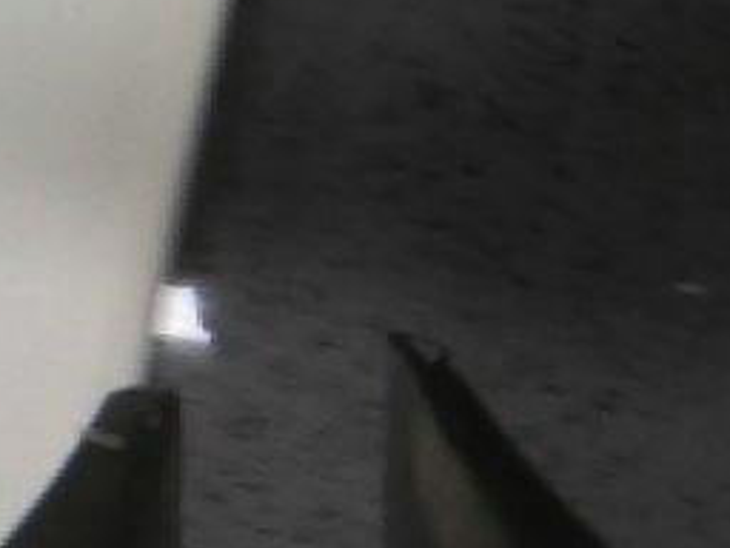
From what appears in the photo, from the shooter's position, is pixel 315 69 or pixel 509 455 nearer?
pixel 509 455

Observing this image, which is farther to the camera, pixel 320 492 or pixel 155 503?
pixel 320 492

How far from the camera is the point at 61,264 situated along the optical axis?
0.215 m

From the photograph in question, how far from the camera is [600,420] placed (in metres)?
0.228

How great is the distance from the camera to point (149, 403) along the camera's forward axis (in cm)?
11.0

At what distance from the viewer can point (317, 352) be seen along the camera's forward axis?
0.223 metres

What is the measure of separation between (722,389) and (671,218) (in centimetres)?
2.8

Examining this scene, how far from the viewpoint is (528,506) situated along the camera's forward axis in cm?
9.4

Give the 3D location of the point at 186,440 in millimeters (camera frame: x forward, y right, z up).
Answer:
(224, -28, -26)

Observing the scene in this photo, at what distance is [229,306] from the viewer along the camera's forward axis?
0.220 metres

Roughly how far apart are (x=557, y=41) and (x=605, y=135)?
16mm

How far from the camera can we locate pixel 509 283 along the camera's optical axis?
8.76 inches

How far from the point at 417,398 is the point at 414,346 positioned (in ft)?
0.367

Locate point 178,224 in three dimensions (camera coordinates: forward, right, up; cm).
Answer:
(21.6, -2.9, 0.8)

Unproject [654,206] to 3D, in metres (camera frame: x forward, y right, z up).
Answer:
(0.222, 0.045, 0.011)

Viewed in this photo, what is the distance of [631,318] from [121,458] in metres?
0.139

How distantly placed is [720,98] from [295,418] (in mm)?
82

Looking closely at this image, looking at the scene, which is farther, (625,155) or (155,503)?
(625,155)

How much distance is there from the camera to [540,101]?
217mm

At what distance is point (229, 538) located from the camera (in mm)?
228
